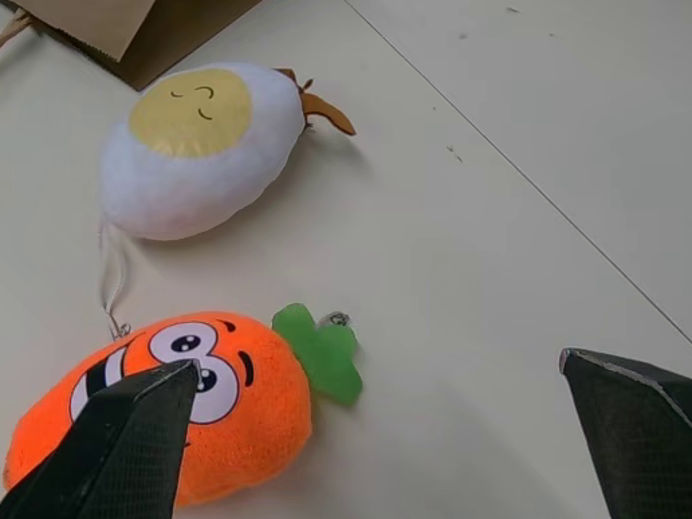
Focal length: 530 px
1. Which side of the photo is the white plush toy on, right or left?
left
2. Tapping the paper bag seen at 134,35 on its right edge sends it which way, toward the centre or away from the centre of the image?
away from the centre
